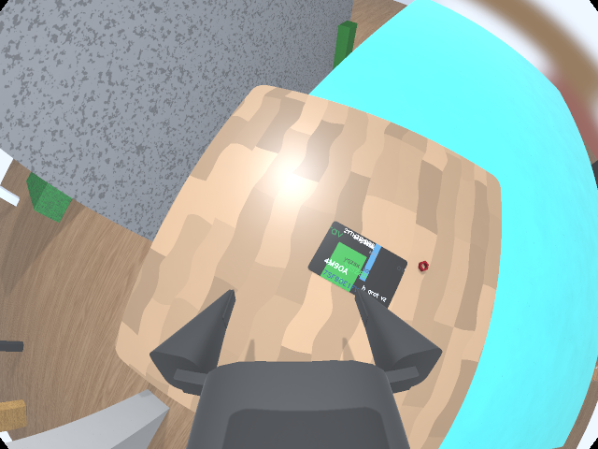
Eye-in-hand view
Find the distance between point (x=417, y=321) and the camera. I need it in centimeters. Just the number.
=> 18.8
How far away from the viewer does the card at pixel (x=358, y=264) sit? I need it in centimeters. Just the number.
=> 20.6
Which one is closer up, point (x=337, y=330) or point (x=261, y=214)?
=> point (x=337, y=330)
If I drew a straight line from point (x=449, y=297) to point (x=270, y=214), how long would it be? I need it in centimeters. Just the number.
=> 20.7
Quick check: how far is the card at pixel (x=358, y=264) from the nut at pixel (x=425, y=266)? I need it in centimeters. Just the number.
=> 7.3
